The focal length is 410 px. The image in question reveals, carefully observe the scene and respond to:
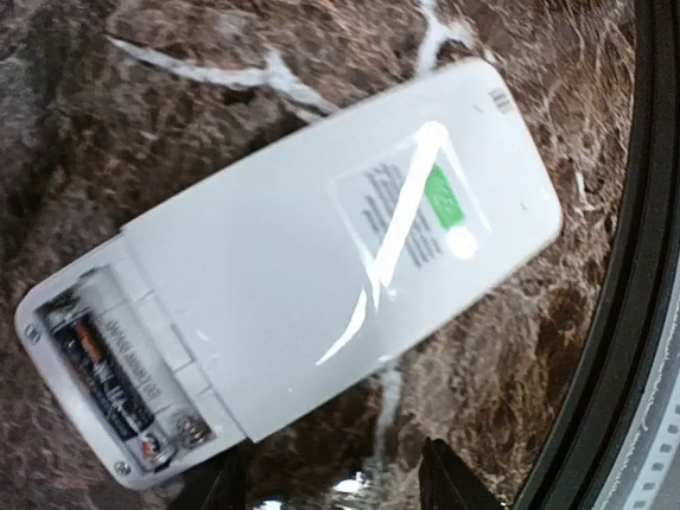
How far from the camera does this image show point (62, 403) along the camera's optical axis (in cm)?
6.9

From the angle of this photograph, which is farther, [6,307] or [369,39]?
[369,39]

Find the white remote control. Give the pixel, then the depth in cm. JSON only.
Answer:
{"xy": [310, 256], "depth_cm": 8.5}

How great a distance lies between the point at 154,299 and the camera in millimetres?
77

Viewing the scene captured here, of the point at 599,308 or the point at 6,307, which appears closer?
the point at 6,307

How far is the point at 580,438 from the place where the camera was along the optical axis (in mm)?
133

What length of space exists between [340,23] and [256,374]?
9.5cm

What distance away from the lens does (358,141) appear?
88mm

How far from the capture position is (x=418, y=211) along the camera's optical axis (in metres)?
0.091

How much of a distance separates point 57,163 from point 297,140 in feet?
0.199

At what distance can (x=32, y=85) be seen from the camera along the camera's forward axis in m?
0.079

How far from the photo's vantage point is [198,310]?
79 millimetres

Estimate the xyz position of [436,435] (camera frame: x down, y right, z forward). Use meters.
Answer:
(0.054, 0.029, 0.113)

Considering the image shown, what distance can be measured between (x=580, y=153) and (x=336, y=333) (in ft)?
0.373

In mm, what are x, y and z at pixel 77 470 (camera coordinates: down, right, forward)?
(58, -69, 83)

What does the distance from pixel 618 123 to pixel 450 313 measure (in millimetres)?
123

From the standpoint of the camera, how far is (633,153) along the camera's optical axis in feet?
0.462
